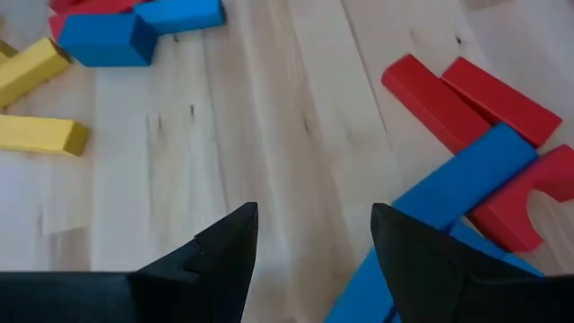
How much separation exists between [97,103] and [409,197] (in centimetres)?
25.1

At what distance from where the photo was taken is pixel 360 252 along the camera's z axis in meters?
0.183

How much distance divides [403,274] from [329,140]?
0.448 feet

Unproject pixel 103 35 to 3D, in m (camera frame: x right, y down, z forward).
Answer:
(-0.144, -0.100, 0.222)

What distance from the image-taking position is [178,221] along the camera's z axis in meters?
0.202

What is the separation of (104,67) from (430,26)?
0.904 feet

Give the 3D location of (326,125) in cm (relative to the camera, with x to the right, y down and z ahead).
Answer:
(2.7, -2.9, 21.3)

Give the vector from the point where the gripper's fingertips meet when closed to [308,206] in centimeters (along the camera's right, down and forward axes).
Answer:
(0.2, 1.0, 8.6)

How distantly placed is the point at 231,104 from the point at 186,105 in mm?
37

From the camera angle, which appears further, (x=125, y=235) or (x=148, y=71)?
(x=148, y=71)

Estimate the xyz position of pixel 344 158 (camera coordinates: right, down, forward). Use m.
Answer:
(0.039, -0.004, 0.204)

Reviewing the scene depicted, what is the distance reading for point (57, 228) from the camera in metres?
0.208

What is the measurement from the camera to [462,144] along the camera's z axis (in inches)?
7.28

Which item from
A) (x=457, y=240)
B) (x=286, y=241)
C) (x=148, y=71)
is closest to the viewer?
(x=457, y=240)

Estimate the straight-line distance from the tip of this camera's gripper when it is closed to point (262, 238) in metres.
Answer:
0.093

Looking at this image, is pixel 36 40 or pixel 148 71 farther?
pixel 36 40

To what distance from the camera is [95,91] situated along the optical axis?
243 mm

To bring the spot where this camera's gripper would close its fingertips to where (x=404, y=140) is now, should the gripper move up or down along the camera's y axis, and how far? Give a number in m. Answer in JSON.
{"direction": "up", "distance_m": 0.036}

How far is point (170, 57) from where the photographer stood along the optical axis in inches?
9.69

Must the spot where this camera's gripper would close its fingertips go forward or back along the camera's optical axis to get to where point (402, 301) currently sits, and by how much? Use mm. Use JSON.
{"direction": "back", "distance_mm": 27}

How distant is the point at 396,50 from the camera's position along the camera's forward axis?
22.7 cm

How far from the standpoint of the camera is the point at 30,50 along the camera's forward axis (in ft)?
0.793

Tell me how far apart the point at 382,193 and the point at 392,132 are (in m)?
0.045

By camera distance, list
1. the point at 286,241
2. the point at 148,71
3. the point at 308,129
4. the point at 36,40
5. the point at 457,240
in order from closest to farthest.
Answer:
1. the point at 457,240
2. the point at 286,241
3. the point at 308,129
4. the point at 148,71
5. the point at 36,40

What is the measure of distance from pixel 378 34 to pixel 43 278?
25.2cm

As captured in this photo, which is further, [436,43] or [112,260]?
[436,43]

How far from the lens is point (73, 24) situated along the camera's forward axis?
228mm
